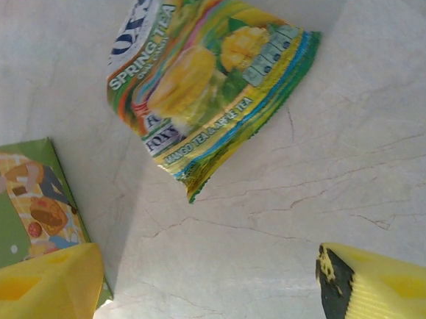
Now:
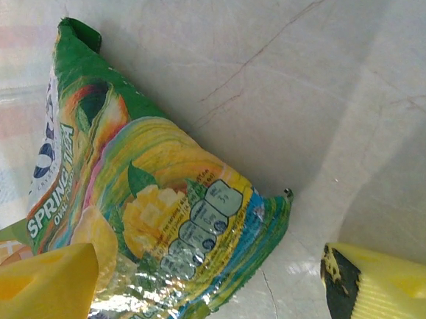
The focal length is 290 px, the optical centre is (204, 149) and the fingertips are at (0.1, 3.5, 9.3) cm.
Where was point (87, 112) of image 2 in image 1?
out of view
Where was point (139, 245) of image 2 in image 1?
[230, 62]
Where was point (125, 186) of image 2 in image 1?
[225, 28]
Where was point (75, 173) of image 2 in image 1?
[171, 36]
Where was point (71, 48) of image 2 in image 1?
out of view
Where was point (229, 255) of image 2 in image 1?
[286, 67]
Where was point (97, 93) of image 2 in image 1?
out of view
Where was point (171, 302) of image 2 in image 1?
[236, 112]
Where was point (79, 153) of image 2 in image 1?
[181, 20]
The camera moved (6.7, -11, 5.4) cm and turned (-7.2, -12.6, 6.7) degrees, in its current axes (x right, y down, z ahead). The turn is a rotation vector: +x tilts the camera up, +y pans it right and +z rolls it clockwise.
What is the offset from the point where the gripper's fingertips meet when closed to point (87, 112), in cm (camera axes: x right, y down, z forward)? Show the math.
Match in image 1: out of view, so can't triangulate
Depth by eye ≈ 11.8 cm
Right of the camera = (x - centre x) · depth / focal length = (87 - 204) · 11.8 / 290 = -4.8 cm
Down from the camera = (y - centre y) · depth / focal length = (112 - 149) · 11.8 / 290 = -1.5 cm
From the fingertips = (right, down, depth) - fingertips = (-4.8, -1.5, 11.8) - (0.1, 3.5, 9.3) = (-4.9, -5.0, 2.5) cm
Would the fingertips close on that exact spot? no
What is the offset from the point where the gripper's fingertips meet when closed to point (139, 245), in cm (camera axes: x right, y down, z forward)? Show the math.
Match in image 1: (230, 62)
Lens distortion: small
Without the rotation = (230, 62) rotated by (7.2, 12.6, -6.7) degrees = (286, 9)
Parallax in y = 9 - 245 = -236 px
Pixels from centre = 9 - 149 = -140 px
Depth = (focal length · move down - pixels from centre · move ahead) / parallax = (290 · (-11) - (-140) · 5.4) / (-236) = (-3190 - (-756)) / (-236) = -2434 / (-236) = 10.3 cm
Right of the camera = (x - centre x) · depth / focal length = (139 - 204) · 10.3 / 290 = -2.3 cm
Down from the camera = (y - centre y) · depth / focal length = (245 - 149) · 10.3 / 290 = 3.4 cm
From the fingertips = (right, down, depth) - fingertips = (-2.3, 3.4, 10.3) - (0.1, 3.5, 9.3) = (-2.4, -0.1, 1.0) cm
Would the fingertips close on that exact spot? maybe
